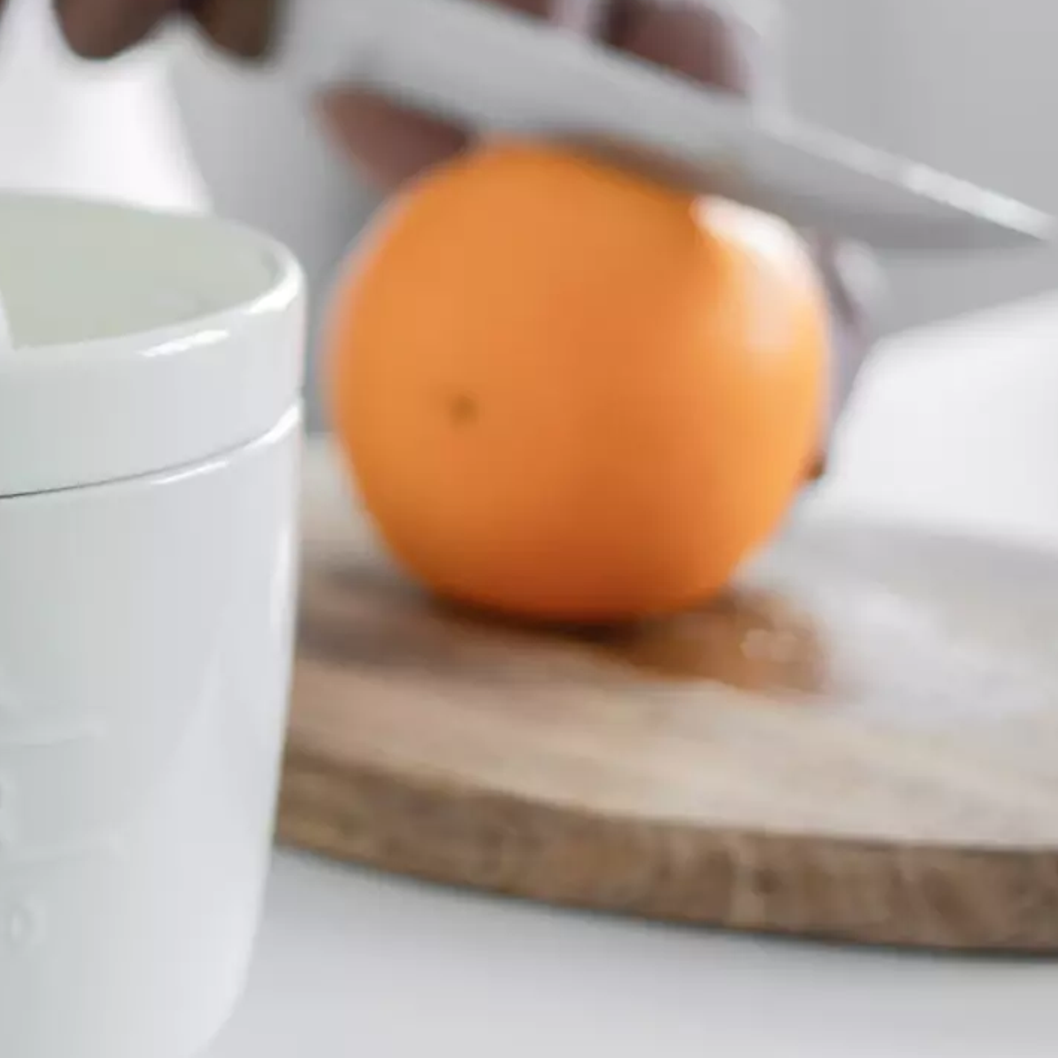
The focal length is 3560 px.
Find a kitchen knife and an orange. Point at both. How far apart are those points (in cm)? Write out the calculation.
Kitchen knife: at (560, 88), depth ~ 57.3 cm
Orange: at (573, 384), depth ~ 56.7 cm
Offset across the image ~ 4.8 cm
Depth offset = 57.3 - 56.7 = 0.6 cm
Distance = sqrt(offset across the image**2 + depth offset**2) = sqrt(4.8**2 + 0.6**2) = 4.8 cm
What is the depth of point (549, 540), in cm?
57.5
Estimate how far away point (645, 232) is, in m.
0.570
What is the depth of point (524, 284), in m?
0.570
